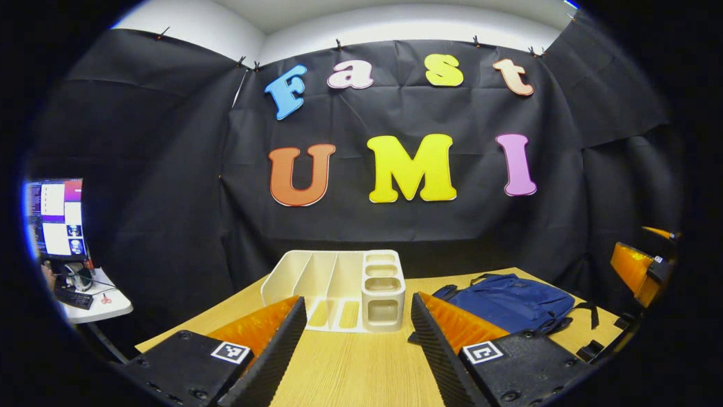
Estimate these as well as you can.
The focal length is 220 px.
Q: Say which is more distant from the camera: the point at (280, 143) or the point at (482, 333). Tell me briefly.
A: The point at (280, 143).
Q: What's the depth of the point at (537, 210) in this frame? Give it in millimeters. Tell me briefly.
A: Depth: 644 mm.
Q: What's the straight distance from the point at (255, 181) over to the point at (482, 333)? Give it in millimeters. Answer in a sentence.
A: That's roughly 988 mm.
Q: Need to know how much deeper the point at (483, 70) is than the point at (289, 292). Give it in millimeters. Tell me briefly.
A: Just about 161 mm.
Q: Camera distance of the point at (255, 181)? Give it in millimeters. Answer in a sentence.
A: The point at (255, 181) sits about 887 mm away.
Q: Say the depth of the point at (424, 225). Give it in millimeters. Tell me briefly.
A: Around 787 mm.
